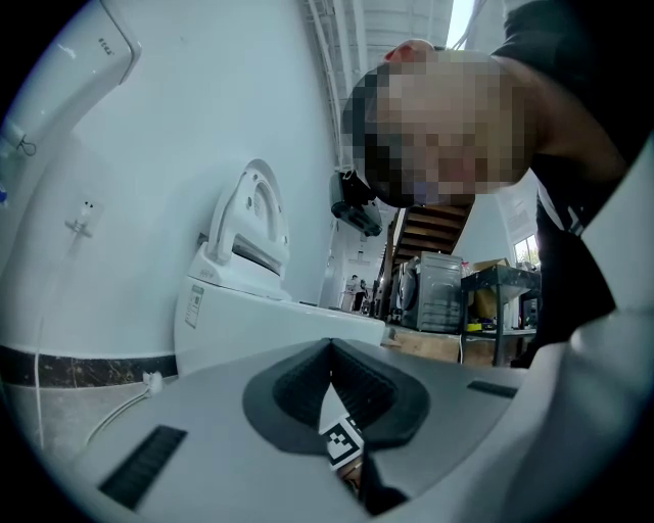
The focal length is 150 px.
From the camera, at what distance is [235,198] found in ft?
1.303

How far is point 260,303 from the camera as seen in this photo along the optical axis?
28.3cm

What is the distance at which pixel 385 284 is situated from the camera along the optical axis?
318.4cm

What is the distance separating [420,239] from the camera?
2.867 meters

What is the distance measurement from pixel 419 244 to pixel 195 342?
11.312ft

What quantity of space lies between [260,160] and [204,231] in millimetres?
390

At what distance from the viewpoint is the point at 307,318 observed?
0.279 m

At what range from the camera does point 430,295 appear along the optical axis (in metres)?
1.328

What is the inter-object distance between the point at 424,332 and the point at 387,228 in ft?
9.891

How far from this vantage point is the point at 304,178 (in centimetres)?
127.9

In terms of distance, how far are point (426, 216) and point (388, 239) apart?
1130 millimetres

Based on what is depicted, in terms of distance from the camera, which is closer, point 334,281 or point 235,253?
point 235,253

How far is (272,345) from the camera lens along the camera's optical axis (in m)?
0.271

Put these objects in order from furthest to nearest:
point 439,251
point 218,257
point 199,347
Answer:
point 439,251, point 218,257, point 199,347

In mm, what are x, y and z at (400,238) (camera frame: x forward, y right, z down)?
(2933, 1497, -509)

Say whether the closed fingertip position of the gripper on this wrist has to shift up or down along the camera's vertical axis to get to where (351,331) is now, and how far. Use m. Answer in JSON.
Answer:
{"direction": "down", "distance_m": 0.085}

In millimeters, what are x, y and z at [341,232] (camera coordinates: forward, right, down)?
(3824, 385, -787)

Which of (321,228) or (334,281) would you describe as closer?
(321,228)

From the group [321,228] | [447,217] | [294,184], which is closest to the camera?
[294,184]

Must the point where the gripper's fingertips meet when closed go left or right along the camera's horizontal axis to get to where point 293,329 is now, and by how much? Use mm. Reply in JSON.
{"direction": "left", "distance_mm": 70}

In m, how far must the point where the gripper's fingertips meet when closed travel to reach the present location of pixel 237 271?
0.392

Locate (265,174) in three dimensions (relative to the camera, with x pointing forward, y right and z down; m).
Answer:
(0.684, -0.311, -0.453)

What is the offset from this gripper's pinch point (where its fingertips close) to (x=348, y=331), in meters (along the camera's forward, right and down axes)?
(0.182, 0.037, 0.084)

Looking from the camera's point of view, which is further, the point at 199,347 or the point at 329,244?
the point at 329,244

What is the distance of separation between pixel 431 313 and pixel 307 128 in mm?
2082

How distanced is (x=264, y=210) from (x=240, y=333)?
23.34 inches

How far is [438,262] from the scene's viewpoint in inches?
55.02
